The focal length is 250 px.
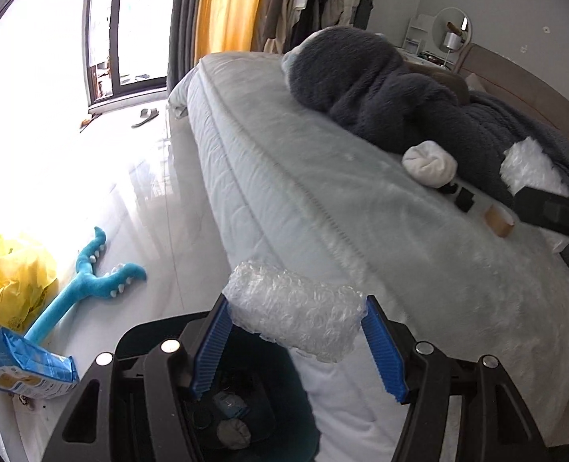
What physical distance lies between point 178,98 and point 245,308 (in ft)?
3.968

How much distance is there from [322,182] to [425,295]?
0.459 feet

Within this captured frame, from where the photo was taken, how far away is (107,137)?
1.115m

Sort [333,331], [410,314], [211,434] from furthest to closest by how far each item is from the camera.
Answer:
[211,434] > [410,314] > [333,331]

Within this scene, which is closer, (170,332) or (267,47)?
(170,332)

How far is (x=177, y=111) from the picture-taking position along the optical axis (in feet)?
3.625

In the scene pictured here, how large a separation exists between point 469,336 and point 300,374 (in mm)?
174

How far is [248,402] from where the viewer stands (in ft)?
1.353

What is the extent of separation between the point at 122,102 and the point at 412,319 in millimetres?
2154

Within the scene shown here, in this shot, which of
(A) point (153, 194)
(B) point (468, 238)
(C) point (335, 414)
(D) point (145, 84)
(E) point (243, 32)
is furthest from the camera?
(D) point (145, 84)

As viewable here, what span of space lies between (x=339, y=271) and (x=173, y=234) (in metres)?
0.663

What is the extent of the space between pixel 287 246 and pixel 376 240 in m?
0.085

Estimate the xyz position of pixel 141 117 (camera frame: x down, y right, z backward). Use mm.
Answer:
(-742, -940, -1279)

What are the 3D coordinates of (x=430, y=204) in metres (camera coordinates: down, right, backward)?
(-0.029, 0.152, -0.224)

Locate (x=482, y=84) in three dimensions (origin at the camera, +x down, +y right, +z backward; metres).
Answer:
(-1.082, 1.410, -1.096)

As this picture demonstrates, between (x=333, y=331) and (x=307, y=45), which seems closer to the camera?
(x=333, y=331)

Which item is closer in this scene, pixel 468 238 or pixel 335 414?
pixel 335 414

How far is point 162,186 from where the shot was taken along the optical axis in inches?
34.06

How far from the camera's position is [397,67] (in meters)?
0.294

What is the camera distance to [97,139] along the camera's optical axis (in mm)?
1098

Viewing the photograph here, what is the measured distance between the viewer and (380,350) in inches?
3.34

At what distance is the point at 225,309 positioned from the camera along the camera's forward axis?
0.105 metres

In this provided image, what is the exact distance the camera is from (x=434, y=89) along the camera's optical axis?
246 mm
